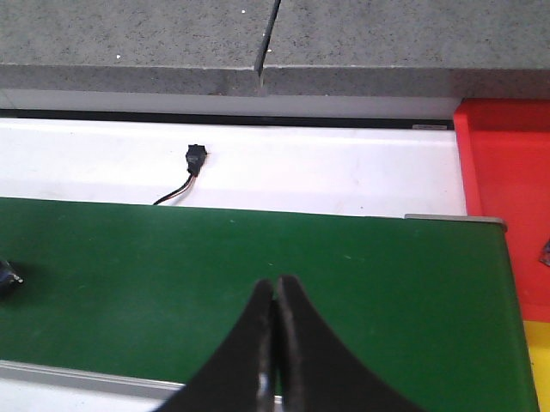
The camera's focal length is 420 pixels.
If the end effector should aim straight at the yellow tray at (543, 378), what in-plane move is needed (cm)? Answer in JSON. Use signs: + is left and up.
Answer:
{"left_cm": -21.0, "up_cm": -18.1}
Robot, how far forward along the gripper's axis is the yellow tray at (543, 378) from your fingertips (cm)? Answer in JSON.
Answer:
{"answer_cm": 16.8}
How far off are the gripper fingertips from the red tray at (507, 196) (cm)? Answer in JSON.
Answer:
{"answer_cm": 39.9}
